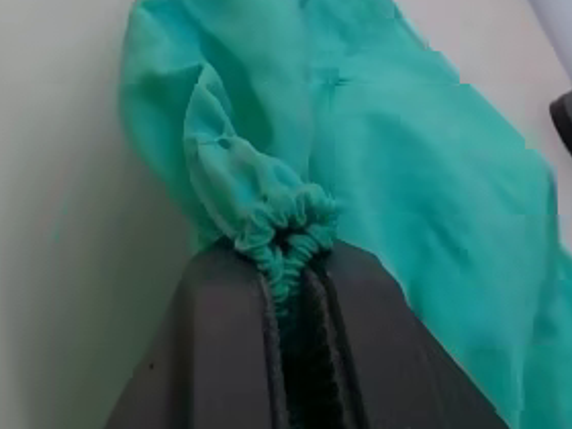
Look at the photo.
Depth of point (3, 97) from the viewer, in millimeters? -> 183mm
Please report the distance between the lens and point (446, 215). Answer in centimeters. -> 15.5cm
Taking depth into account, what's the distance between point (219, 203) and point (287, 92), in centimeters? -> 3.2cm
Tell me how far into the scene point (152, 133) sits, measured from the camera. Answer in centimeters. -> 11.4cm
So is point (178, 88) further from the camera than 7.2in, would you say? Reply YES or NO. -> NO
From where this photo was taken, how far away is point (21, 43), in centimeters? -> 19.7cm
